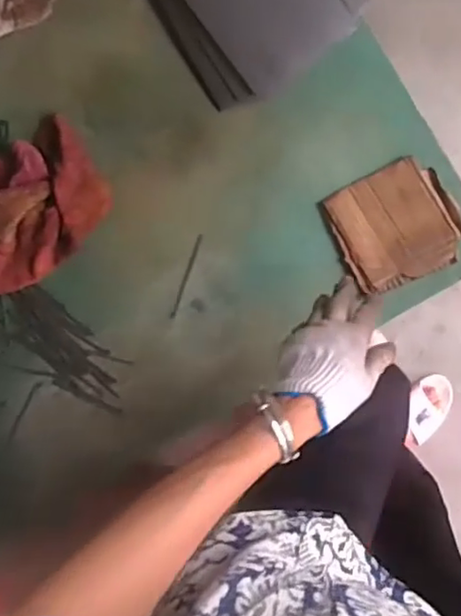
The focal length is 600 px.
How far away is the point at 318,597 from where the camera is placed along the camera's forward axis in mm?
471

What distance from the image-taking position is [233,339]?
0.754m

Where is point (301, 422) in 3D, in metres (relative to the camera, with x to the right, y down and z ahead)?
(0.058, 0.088, 0.478)

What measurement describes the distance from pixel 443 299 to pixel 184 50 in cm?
79.8

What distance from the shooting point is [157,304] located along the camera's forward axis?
780mm

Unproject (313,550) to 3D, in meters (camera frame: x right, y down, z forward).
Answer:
(0.074, 0.202, 0.528)

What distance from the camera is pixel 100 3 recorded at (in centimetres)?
76.7

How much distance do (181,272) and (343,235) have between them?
0.683ft

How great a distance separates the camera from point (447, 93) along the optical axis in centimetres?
116.7

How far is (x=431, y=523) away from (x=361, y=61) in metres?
0.576

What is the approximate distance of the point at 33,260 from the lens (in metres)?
0.784

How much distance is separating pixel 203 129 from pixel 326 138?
0.150 m

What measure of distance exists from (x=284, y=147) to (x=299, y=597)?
47.9cm

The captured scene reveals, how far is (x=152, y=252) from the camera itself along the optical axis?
0.773 m

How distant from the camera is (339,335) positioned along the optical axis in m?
0.533

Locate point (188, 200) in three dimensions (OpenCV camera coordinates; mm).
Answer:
(-49, -137, 756)

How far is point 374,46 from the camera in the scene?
659 mm

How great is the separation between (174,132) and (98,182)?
0.374 ft
